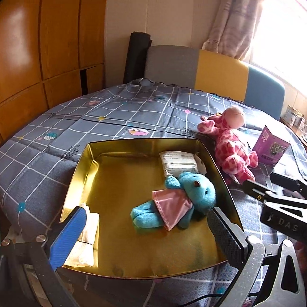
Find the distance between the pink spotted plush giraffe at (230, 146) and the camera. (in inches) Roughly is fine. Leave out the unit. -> 12
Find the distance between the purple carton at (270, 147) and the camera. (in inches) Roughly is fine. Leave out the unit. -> 14
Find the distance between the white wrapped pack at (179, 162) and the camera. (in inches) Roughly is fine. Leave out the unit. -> 12
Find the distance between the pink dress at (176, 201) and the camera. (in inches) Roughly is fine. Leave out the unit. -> 9
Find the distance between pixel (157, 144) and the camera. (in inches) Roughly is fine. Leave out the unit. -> 14
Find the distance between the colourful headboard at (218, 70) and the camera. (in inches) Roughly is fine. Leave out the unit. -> 33
